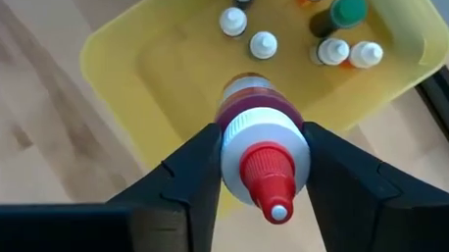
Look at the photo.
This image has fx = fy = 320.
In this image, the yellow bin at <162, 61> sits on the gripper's left.
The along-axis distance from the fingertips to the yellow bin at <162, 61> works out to 14.0 centimeters.
